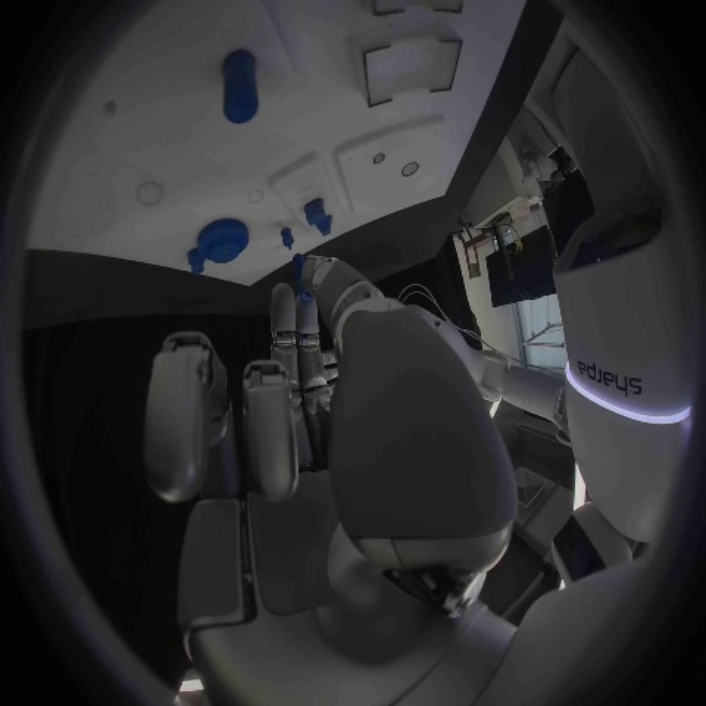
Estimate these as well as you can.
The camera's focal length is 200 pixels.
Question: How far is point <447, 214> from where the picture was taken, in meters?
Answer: Maybe 0.350 m.

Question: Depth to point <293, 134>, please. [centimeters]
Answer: Depth: 11.7 cm.

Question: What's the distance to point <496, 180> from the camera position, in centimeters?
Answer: Roughly 82.1 cm.

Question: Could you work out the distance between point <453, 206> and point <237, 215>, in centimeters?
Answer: ~38.1 cm

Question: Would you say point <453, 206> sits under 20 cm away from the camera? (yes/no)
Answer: no

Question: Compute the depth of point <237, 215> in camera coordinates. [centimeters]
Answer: Somewhere near 17.3 cm.

